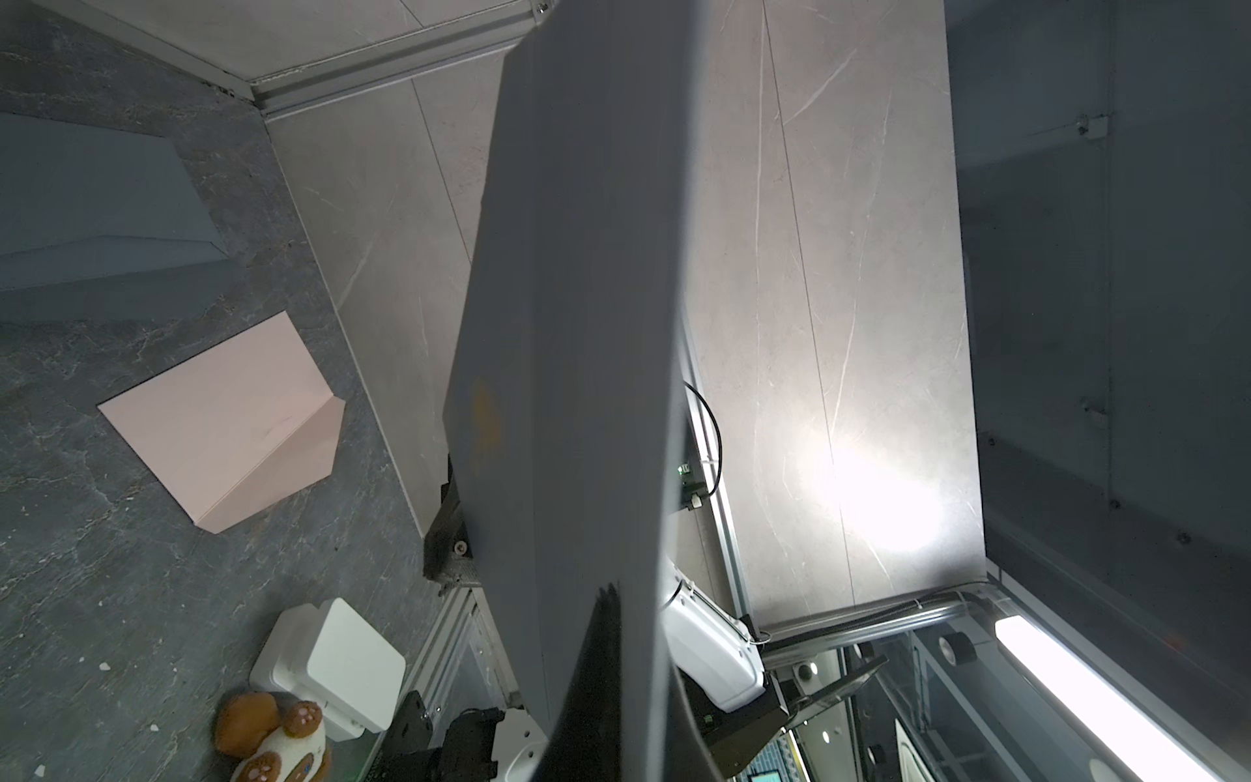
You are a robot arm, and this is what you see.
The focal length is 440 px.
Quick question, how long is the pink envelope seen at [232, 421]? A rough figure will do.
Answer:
0.21 metres
